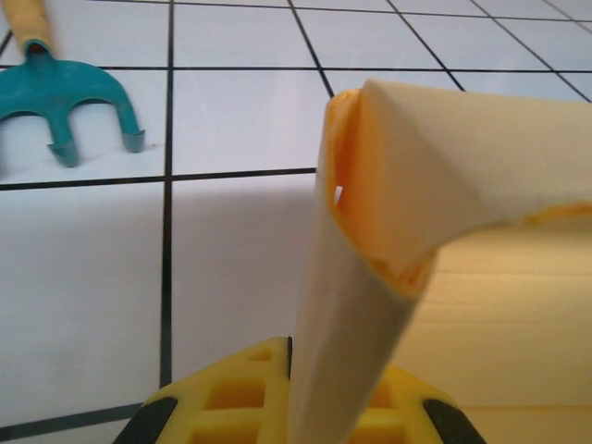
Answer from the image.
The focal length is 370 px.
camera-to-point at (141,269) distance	142 mm.
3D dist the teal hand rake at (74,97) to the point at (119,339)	140 mm.
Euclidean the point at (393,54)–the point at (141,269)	245 mm.
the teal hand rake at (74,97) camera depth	194 mm.
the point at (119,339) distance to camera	124 mm.
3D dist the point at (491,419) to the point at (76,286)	157 mm.
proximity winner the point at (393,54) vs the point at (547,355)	The point at (547,355).
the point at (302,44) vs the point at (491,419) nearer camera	The point at (491,419).
